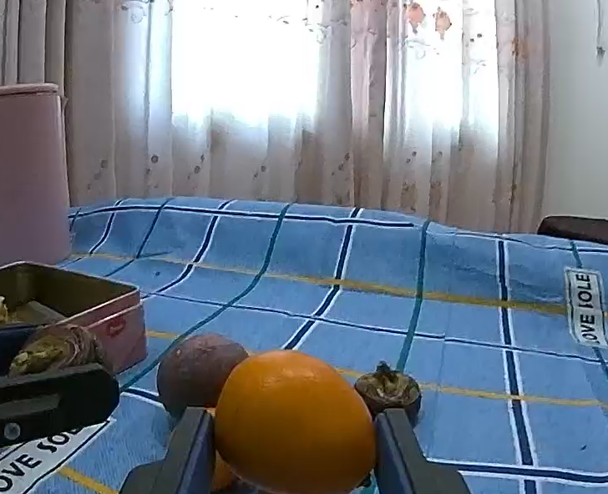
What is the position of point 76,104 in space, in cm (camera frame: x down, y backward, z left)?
(-35.2, -111.8, 54.3)

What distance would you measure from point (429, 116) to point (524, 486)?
6.069ft

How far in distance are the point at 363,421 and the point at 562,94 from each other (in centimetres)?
273.7

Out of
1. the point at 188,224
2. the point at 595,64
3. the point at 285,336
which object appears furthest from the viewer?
the point at 595,64

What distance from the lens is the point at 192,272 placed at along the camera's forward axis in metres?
0.515

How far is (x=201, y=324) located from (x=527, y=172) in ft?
7.660

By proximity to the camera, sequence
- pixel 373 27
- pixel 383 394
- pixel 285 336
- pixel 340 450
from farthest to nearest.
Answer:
pixel 373 27
pixel 285 336
pixel 383 394
pixel 340 450

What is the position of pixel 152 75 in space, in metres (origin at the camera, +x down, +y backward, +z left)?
(-0.438, -1.204, 0.377)

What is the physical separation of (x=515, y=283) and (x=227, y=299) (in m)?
0.259

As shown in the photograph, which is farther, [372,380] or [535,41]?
[535,41]

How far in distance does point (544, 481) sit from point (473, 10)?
2.195m

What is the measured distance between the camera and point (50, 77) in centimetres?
103.8

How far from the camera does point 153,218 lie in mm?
598

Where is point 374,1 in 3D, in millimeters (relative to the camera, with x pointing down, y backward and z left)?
(-832, -1580, -239)

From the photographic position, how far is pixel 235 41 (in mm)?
1367

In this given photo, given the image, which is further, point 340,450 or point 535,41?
point 535,41

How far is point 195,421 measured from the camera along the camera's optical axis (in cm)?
10.4

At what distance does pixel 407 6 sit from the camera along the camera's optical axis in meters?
1.707

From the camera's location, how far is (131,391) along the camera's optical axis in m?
0.284

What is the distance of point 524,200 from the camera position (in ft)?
7.802

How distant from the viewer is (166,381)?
0.243m

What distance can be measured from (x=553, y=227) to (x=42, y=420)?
7.008 ft

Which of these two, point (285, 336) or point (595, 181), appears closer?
point (285, 336)
